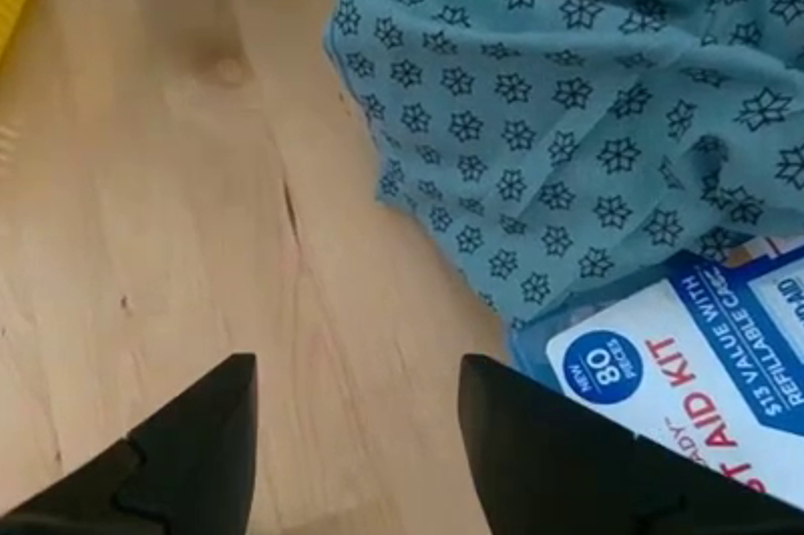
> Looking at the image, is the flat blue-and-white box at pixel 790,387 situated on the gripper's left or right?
For the flat blue-and-white box at pixel 790,387, it's right.
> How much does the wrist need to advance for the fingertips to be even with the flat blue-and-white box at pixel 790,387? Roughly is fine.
The flat blue-and-white box at pixel 790,387 is 6 cm ahead.
